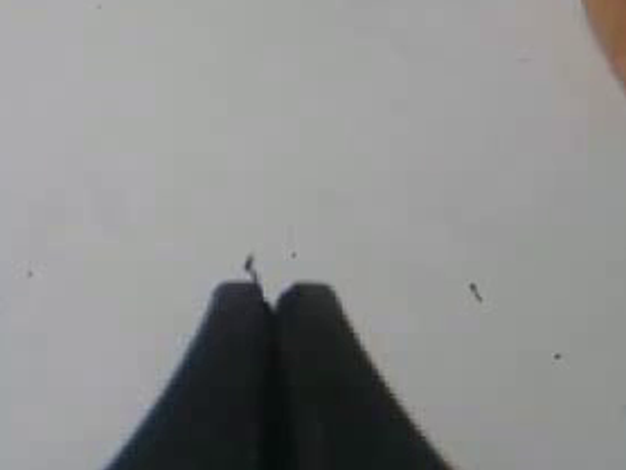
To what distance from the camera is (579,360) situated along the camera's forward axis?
31.6 cm

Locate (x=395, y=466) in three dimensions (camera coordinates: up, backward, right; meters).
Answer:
(-0.017, -0.085, 0.006)

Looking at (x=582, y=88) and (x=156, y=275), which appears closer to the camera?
(x=156, y=275)

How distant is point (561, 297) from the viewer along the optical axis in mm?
333

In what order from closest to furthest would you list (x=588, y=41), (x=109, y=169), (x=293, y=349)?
(x=293, y=349), (x=109, y=169), (x=588, y=41)

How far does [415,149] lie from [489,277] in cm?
6.3

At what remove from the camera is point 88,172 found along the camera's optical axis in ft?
1.23

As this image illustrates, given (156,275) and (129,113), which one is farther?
(129,113)

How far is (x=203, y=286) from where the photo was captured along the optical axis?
0.34m

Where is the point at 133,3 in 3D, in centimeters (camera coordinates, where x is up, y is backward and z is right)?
(9.7, -45.4, -7.5)

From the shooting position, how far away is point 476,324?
0.33 m

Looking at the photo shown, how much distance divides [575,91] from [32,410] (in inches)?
8.80

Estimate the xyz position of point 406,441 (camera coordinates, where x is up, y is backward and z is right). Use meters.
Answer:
(-0.016, -0.089, 0.007)

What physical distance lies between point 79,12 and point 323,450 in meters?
0.39

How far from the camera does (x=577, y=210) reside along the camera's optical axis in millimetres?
360

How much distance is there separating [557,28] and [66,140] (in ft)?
0.65

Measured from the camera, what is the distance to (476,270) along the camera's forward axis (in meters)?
0.34

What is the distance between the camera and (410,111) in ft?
1.31

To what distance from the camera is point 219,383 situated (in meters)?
0.10

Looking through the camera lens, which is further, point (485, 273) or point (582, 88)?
point (582, 88)

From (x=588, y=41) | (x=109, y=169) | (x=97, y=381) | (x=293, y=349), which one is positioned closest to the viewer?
(x=293, y=349)

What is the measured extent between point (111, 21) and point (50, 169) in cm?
9.5

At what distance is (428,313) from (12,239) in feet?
0.43
